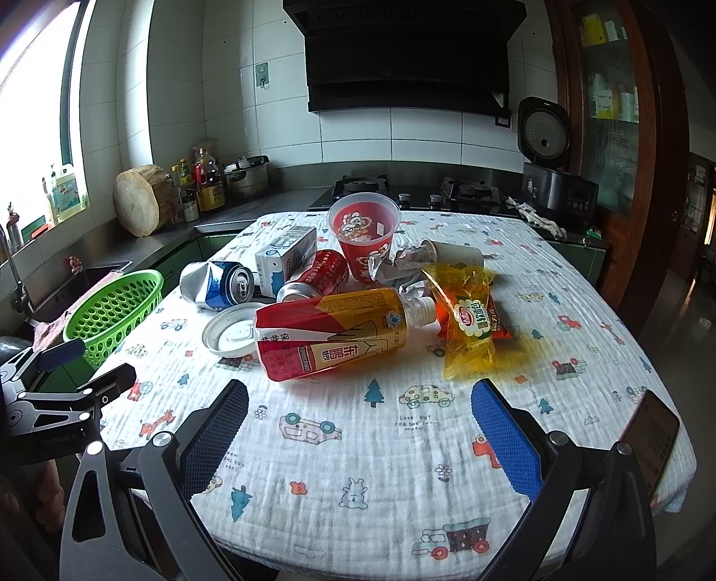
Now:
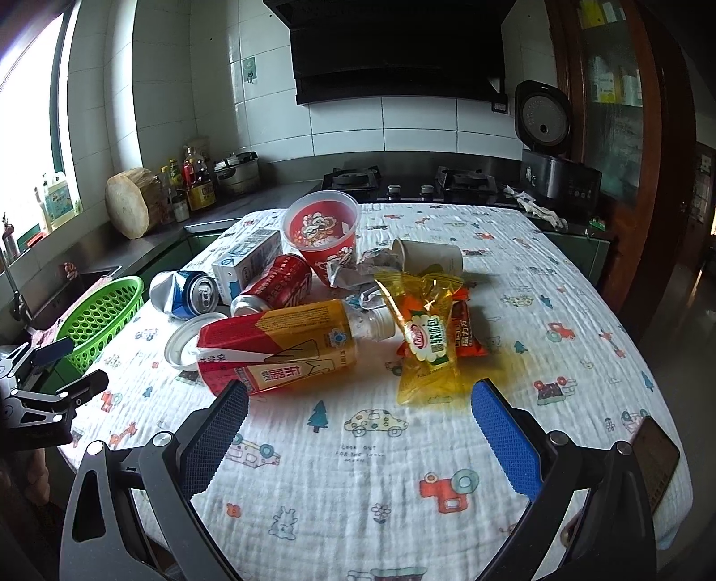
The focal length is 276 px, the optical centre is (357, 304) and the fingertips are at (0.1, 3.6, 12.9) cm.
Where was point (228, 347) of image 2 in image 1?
[291, 326]
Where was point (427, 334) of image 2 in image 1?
[473, 314]
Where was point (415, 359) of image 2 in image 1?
[459, 338]
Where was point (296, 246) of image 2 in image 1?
[338, 242]
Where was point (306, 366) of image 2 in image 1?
[364, 345]
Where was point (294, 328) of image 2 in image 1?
[354, 310]
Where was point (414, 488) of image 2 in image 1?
[469, 449]
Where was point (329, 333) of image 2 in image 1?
[386, 315]
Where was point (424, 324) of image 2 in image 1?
[469, 306]
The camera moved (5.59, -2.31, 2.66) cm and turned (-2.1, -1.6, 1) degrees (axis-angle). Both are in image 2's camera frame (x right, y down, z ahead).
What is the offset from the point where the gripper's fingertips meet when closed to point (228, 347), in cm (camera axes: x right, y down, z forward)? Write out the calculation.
In image 1: (291, 326)
Lens distortion: too large to triangulate
Depth ~ 20.6 cm
Right of the camera ~ -10.5 cm
Down from the camera ~ 3.5 cm
From the fingertips = (right, down, depth) - fingertips = (-10.5, 3.5, 20.6) - (0.1, 3.6, 12.9) = (-10.6, -0.1, 7.7) cm
Would the fingertips close on that exact spot? no
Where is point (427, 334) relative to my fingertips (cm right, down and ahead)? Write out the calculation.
In image 1: (473, 314)
Lens distortion: too large to triangulate
Depth ~ 19.6 cm
Right of the camera = (x - centre x) * depth / focal length = (427 - 357) * 19.6 / 276 = 5.0 cm
Down from the camera = (y - centre y) * depth / focal length = (334 - 304) * 19.6 / 276 = 2.1 cm
From the fingertips = (right, down, depth) - fingertips = (5.0, 2.1, 19.6) - (0.1, 3.6, 12.9) = (4.9, -1.5, 6.7) cm
Would the fingertips close on that exact spot? no
